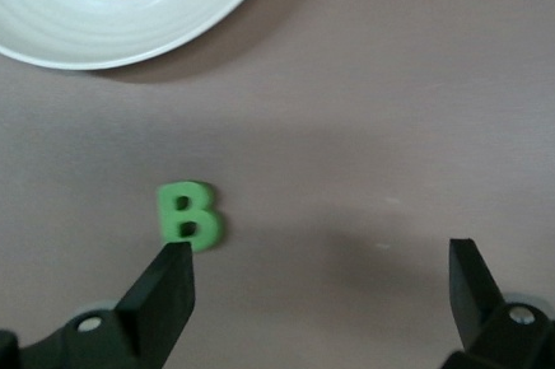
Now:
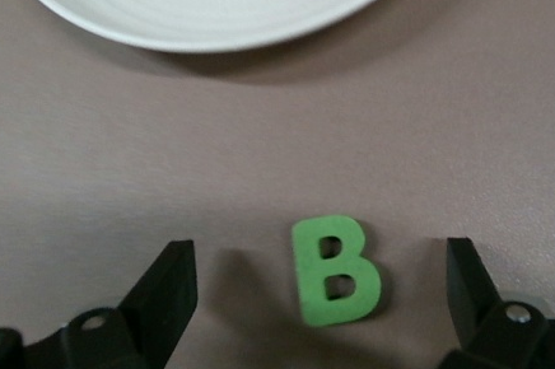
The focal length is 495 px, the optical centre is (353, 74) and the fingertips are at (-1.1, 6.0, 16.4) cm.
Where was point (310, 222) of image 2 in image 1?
[168, 186]
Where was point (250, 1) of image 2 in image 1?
[130, 17]
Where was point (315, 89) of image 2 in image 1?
[184, 87]
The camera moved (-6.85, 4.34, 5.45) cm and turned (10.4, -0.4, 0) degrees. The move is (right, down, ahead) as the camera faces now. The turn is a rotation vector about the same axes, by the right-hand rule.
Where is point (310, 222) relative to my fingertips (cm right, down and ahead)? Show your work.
In image 1: (168, 186)
Lens distortion: small
Corrected for the turn = (168, 186) rotated by (-10.4, 0.4, 0) degrees = (161, 285)
Shift in x = 161 - 310 = -149 px
Pixels from centre = 161 - 353 = -192 px
Depth = (focal length * move right - pixels from centre * move ahead) / shift = (495 * (-6.85) - (-192) * 5.45) / (-149) = (-3390.75 - (-1046.4)) / (-149) = -2344.35 / (-149) = 15.7 cm
Right of the camera = (x - centre x) * depth / focal length = (310 - 353) * 15.7 / 495 = -1.4 cm
Down from the camera = (y - centre y) * depth / focal length = (222 - 74) * 15.7 / 495 = 4.7 cm
From the fingertips = (right, down, depth) - fingertips = (-1.4, 4.7, 15.7) - (-1.1, 6.0, 16.4) = (-0.3, -1.3, -0.7) cm
Is that point where the fingertips would close? maybe
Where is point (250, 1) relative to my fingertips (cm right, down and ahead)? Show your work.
In image 1: (130, 17)
Lens distortion: small
Corrected for the turn = (130, 17) rotated by (-10.4, 0.4, 0) degrees = (135, 107)
Shift in x = 135 - 250 = -115 px
Pixels from centre = 135 - 353 = -218 px
Depth = (focal length * move right - pixels from centre * move ahead) / shift = (495 * (-6.85) - (-218) * 5.45) / (-115) = (-3390.75 - (-1188.1)) / (-115) = -2202.65 / (-115) = 19.2 cm
Right of the camera = (x - centre x) * depth / focal length = (250 - 353) * 19.2 / 495 = -4.0 cm
Down from the camera = (y - centre y) * depth / focal length = (1 - 74) * 19.2 / 495 = -2.8 cm
From the fingertips = (right, down, depth) - fingertips = (-4.0, -2.8, 19.2) - (-1.1, 6.0, 16.4) = (-2.9, -8.8, 2.8) cm
Is that point where the fingertips would close? no
